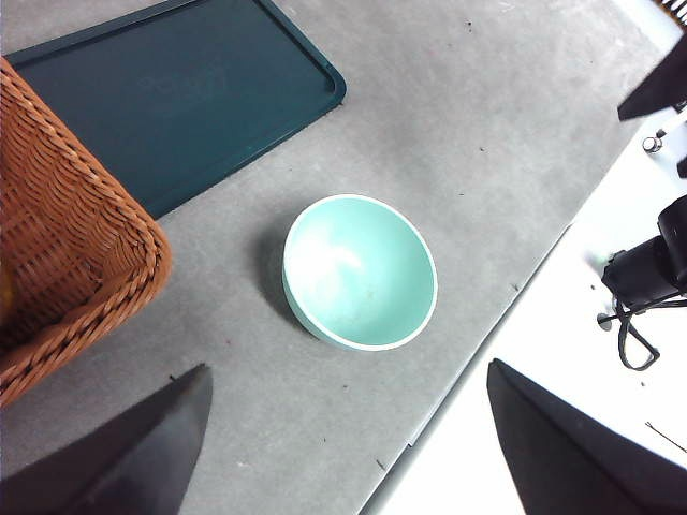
[request] State the lateral offset of the bowl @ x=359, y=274 with respect to the gripper tips. (in cm) Leave out the unit. Use signs: + is right.
[reply] 0.5
[request] In this picture, how far from the camera is the bowl? (in cm) Leave out the unit.
[reply] 41.0
